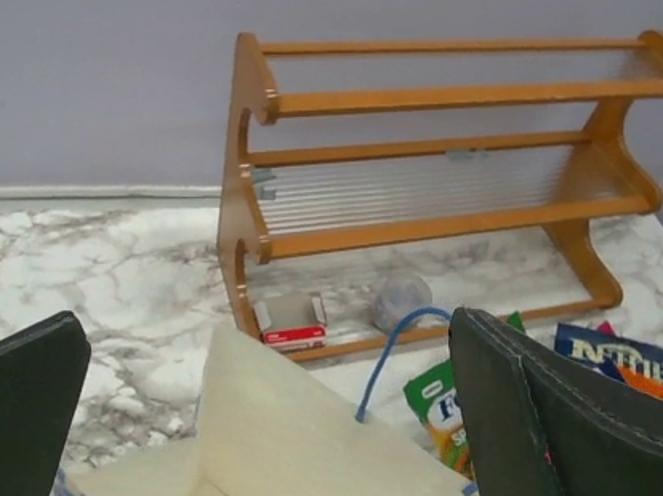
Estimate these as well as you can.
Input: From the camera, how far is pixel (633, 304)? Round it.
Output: 86 centimeters
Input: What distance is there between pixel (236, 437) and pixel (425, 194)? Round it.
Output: 35 centimeters
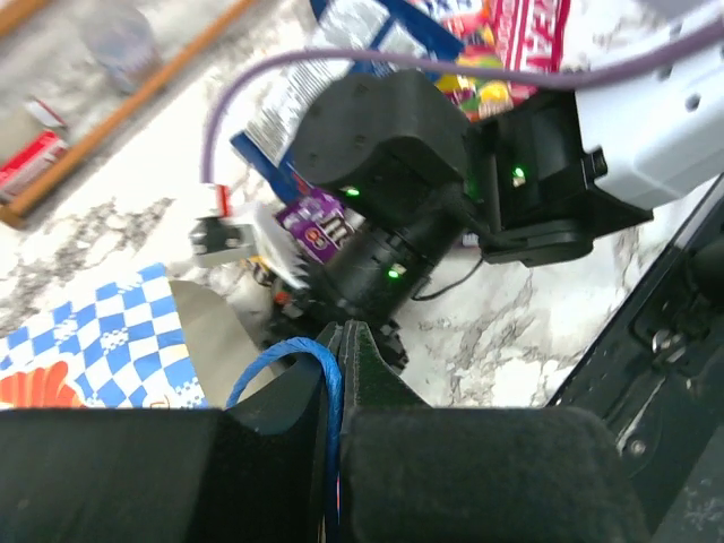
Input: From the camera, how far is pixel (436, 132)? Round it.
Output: 20 centimeters
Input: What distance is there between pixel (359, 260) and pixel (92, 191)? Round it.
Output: 30 centimeters
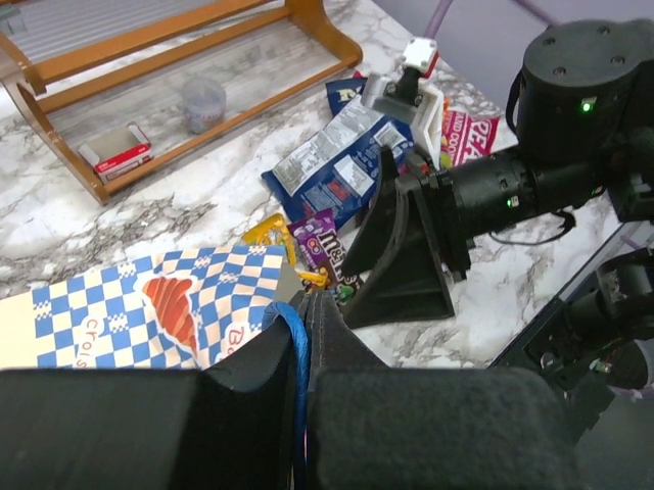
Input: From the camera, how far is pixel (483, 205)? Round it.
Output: 27 centimeters
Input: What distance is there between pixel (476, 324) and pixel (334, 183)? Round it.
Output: 26 centimeters
